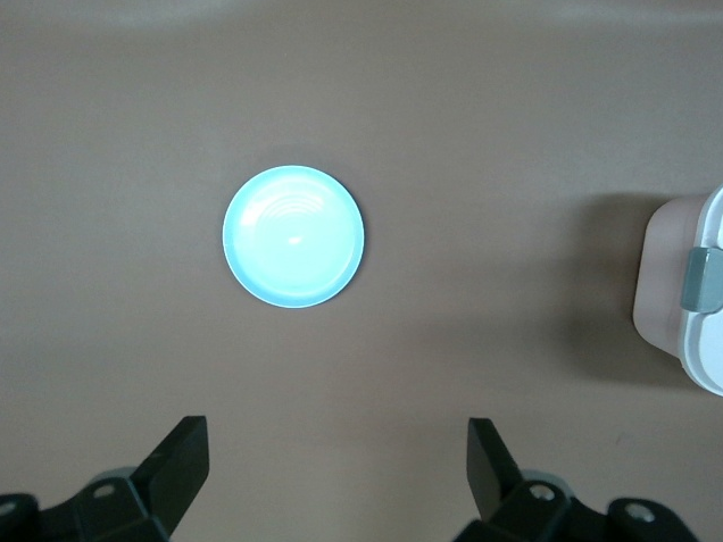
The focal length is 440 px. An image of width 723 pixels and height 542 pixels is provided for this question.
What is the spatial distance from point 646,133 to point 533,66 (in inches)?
6.69

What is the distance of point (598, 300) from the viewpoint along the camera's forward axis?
23.07 inches

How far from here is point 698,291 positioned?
0.428 metres

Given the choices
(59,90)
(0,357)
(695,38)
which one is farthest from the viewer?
(0,357)

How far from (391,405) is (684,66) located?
581mm

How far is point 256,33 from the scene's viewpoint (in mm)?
572

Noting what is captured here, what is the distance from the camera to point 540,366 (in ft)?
1.960

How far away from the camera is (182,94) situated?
583mm

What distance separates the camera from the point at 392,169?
58.1 centimetres

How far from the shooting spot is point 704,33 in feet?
1.803

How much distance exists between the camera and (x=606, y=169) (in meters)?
0.570

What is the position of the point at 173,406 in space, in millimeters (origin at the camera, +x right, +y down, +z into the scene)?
(-268, 193, 625)

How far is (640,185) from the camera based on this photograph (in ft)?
1.870

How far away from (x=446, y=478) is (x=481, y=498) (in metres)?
0.546

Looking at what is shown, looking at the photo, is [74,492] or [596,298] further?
[74,492]

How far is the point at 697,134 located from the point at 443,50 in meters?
0.344

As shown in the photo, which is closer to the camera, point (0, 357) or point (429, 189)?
point (429, 189)

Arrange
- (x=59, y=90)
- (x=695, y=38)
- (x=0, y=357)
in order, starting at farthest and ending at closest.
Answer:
(x=0, y=357) > (x=59, y=90) > (x=695, y=38)

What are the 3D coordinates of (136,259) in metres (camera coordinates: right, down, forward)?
(-0.309, -0.016, 0.607)

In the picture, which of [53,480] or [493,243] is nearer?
[493,243]

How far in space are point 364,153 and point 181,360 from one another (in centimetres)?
38.2

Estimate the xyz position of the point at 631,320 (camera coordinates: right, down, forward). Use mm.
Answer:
(364, 67, 586)

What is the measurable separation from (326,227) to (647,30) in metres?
0.477
